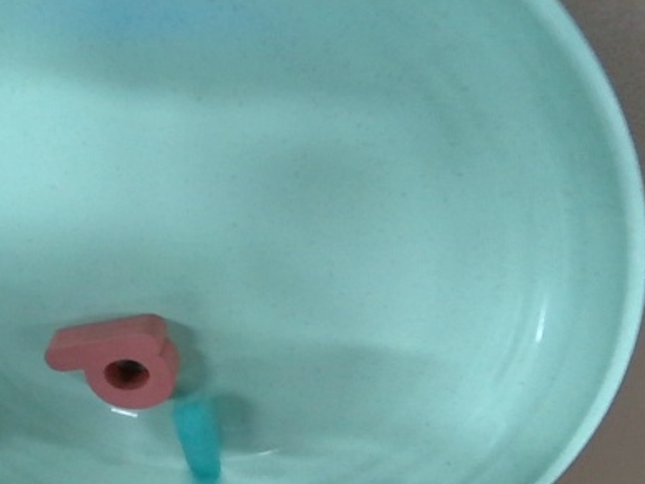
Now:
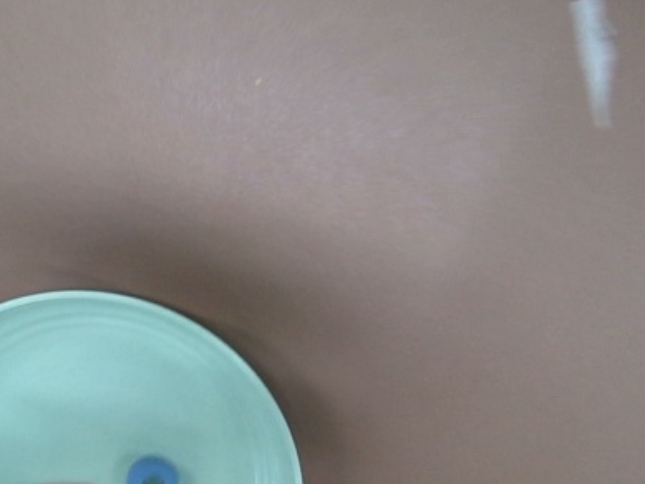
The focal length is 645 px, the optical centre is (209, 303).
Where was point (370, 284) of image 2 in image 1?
out of view
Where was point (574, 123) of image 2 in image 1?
out of view
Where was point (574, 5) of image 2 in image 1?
out of view
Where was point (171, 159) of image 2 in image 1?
out of view
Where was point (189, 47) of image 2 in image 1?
out of view
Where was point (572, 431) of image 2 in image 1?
out of view
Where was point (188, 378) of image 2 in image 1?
[330, 55]
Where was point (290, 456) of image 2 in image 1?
[624, 205]
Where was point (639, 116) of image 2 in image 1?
out of view
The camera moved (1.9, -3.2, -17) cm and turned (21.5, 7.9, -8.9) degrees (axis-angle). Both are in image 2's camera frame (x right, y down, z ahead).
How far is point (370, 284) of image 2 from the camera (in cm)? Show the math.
In image 1: out of view, so can't triangulate
Depth ≈ 29.6 cm
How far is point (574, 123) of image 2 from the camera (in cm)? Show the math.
In image 1: out of view, so can't triangulate
Depth ≈ 27.5 cm
